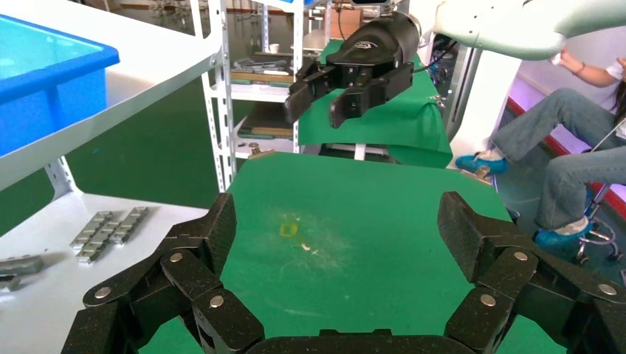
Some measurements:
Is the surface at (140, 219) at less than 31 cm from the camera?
No
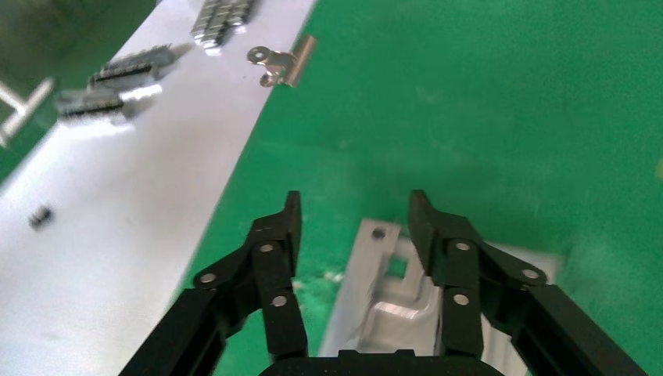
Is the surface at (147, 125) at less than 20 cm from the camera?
No
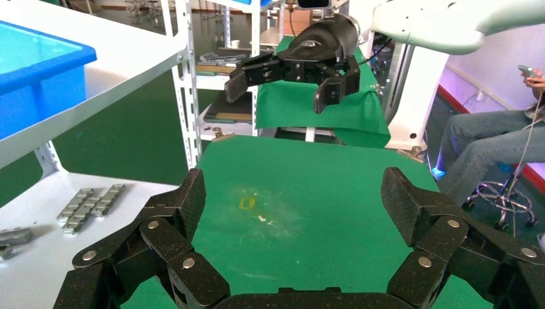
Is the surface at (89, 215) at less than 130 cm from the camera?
Yes
